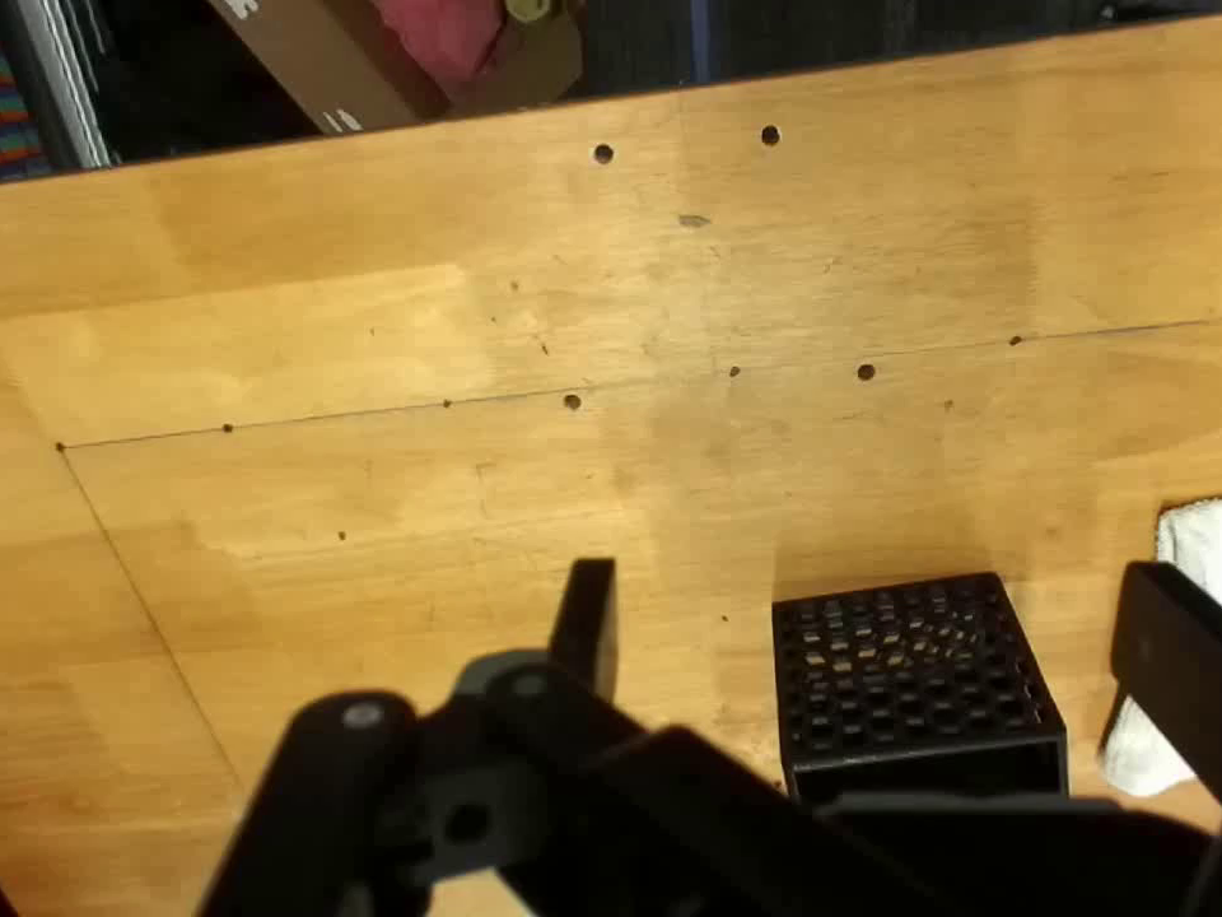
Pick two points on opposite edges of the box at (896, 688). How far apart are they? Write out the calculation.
True size ≈ 13.6 cm
Edge pixels: (777, 695), (1045, 681)
Apparent size = √((1045 − 777)² + (695 − 681)²) = 268 px
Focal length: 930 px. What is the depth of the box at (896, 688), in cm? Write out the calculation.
Distance from the camera = focal length × true size / apparent size = 930 × 13.6 / 268 = 47.2 cm
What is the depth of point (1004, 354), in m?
0.494
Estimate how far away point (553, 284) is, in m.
0.489
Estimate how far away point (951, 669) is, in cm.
49.0
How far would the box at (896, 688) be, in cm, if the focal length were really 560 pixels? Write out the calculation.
Distance from the camera = focal length × true size / apparent size = 560 × 13.6 / 268 = 28.4 cm
